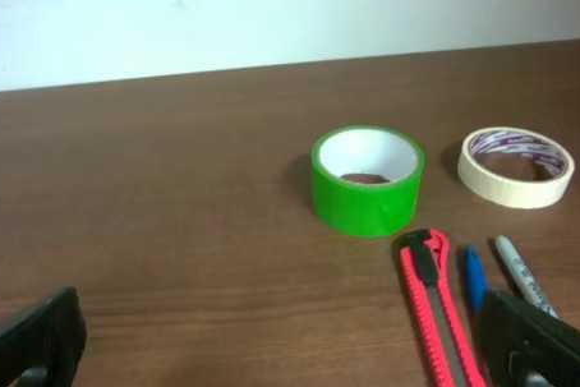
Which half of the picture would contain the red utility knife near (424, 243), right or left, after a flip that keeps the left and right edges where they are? right
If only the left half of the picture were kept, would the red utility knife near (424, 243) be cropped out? yes
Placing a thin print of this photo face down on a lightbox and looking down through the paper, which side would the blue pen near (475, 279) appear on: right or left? left
